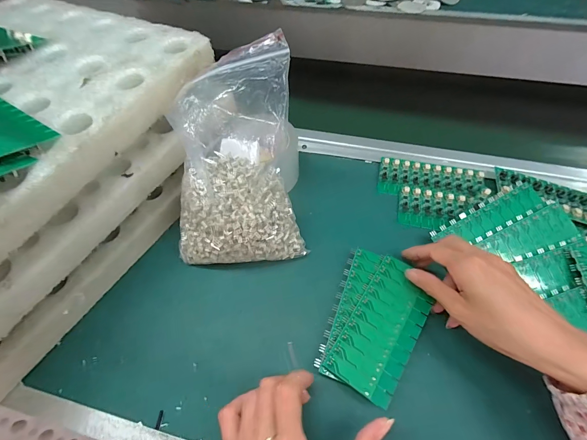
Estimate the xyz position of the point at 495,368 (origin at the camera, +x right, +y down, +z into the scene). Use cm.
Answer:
(19.2, 14.2, 27.2)

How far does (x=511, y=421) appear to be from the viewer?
25.2cm

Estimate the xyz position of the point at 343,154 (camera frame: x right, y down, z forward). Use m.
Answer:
(0.076, -0.099, 0.434)

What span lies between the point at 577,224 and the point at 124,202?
52.1 centimetres

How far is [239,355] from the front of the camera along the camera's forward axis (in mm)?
287

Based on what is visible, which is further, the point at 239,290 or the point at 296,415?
the point at 239,290

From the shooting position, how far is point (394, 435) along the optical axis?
0.822 feet

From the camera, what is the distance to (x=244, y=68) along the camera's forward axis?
0.27m

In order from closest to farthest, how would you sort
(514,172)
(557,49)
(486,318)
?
(486,318) < (514,172) < (557,49)

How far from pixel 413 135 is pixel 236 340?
46.6cm

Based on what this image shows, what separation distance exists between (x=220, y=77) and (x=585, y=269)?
0.42 m

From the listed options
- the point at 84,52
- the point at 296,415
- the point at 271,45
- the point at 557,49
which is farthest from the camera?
the point at 557,49

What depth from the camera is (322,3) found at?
2.276ft

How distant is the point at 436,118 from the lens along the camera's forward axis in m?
0.51

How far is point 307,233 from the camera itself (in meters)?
0.36

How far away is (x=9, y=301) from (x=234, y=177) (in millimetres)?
223

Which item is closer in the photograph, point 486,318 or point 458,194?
point 486,318

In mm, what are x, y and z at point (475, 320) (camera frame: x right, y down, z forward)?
(149, 82, 234)

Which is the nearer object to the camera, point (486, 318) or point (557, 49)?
point (486, 318)

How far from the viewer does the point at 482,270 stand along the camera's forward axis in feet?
0.79

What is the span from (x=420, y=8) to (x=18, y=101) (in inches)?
30.60

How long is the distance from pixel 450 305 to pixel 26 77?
479 mm

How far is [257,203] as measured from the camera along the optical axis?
11.74 inches
